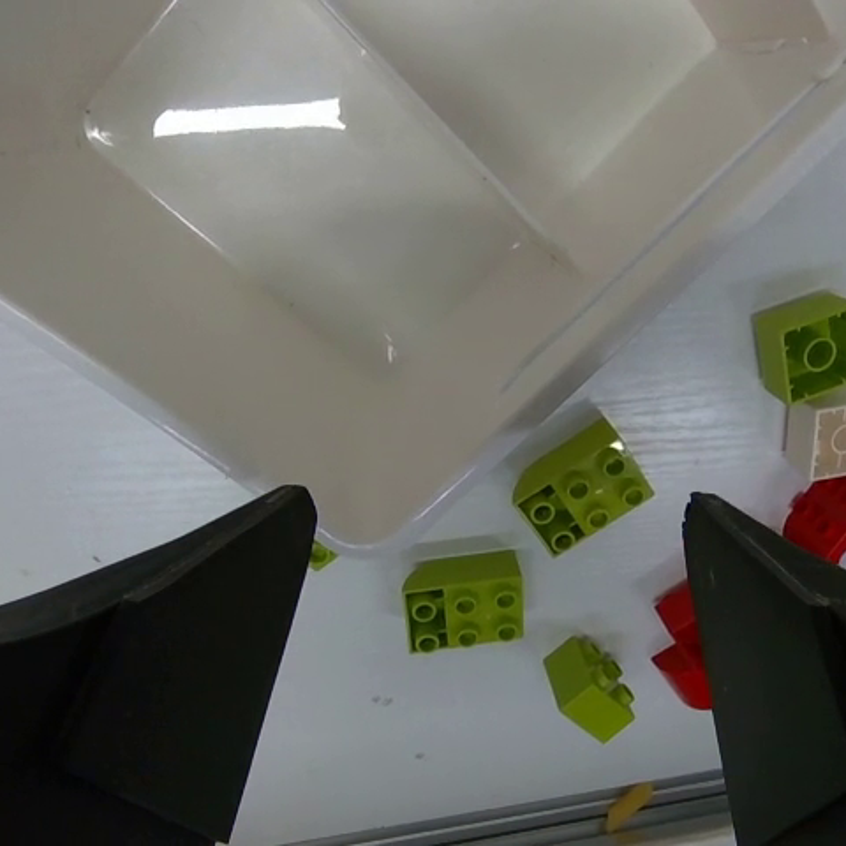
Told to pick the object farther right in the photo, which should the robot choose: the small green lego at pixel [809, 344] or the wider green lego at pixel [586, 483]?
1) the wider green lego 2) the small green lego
2) the small green lego
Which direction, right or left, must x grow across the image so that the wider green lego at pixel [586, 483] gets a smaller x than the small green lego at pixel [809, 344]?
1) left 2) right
2) right
